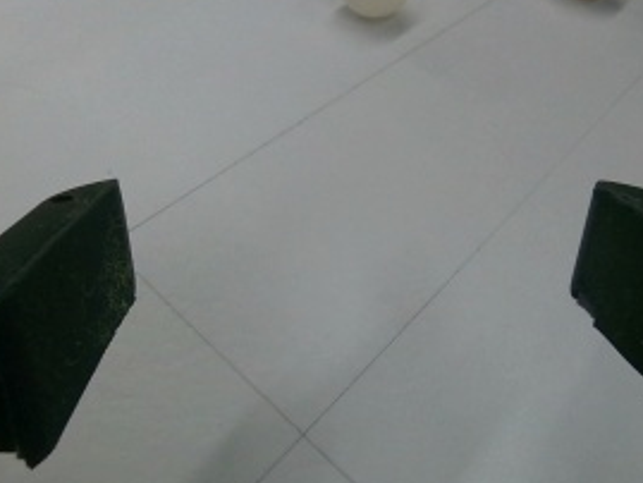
* **depth reading for the surface at (364,343):** 155 millimeters.
* **the surface at (637,65)-the surface at (123,125) closer to camera:** The surface at (123,125).
* **deeper object, the surface at (350,347) vs the surface at (182,68):** The surface at (182,68).
* **the surface at (637,65)–the surface at (123,125) distance:** 250 millimeters.
* **depth at the surface at (240,221):** 183 millimeters.
* **the surface at (464,273) observed depth:** 173 millimeters.
* **spatial distance the surface at (364,343) to the surface at (464,273):** 44 millimeters.
* **the surface at (350,347) ↔ the surface at (240,221) distance:** 61 millimeters.
